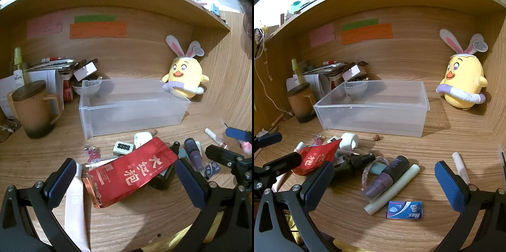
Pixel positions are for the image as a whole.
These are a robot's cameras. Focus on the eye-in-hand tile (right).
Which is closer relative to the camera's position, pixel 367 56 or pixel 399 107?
pixel 399 107

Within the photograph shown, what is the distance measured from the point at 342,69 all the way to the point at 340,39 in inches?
6.51

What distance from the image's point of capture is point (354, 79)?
1.397 ft

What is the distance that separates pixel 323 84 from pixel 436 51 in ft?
1.38

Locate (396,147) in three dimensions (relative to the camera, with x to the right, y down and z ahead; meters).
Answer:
(0.033, 0.042, 0.238)

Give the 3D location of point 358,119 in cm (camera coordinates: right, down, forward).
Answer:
(-4.6, -1.5, 25.7)

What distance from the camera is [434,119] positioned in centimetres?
29.6

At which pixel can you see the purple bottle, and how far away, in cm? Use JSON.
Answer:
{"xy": [386, 178], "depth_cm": 15.2}

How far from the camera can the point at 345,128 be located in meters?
0.29

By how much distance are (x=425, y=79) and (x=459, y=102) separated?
187 millimetres

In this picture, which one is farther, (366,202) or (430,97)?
(430,97)

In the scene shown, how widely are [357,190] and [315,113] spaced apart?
30.4 centimetres

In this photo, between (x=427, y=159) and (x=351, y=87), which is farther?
(x=351, y=87)

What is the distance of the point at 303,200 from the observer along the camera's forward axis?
0.06 meters

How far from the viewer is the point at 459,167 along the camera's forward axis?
165 mm

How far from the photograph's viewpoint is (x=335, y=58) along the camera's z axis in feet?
1.46

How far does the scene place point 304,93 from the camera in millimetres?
302

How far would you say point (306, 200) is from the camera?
0.183 ft
